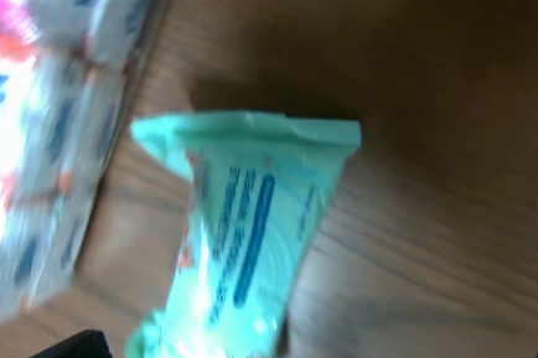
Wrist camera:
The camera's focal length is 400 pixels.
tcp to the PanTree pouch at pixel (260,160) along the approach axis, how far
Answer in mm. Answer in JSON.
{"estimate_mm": 68}
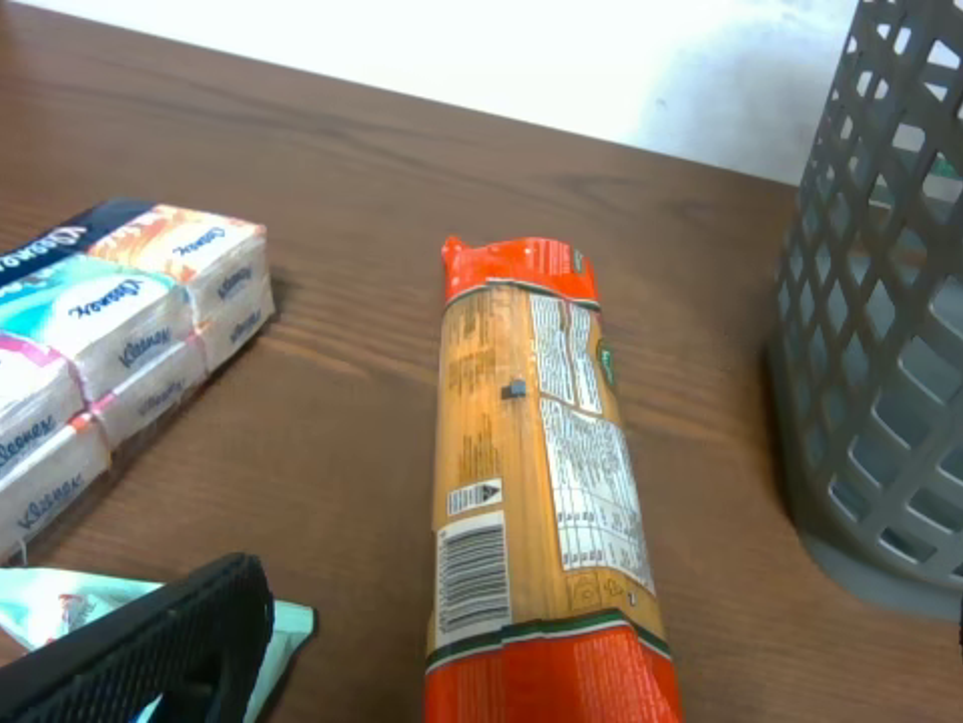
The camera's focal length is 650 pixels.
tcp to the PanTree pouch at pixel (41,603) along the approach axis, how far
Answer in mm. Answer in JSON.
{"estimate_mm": 57}
